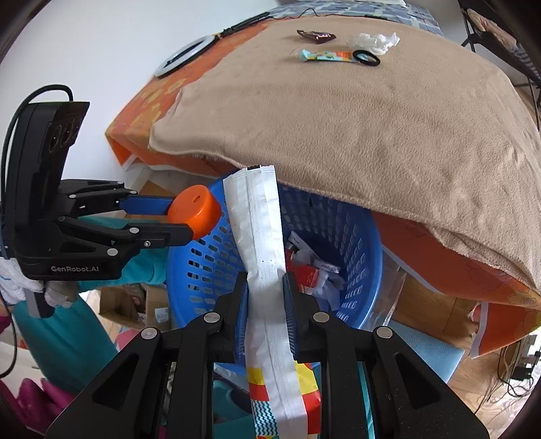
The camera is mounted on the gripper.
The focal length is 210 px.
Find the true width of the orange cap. Something like 3.3 cm.
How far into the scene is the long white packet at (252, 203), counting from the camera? I'd estimate 14.0 cm.
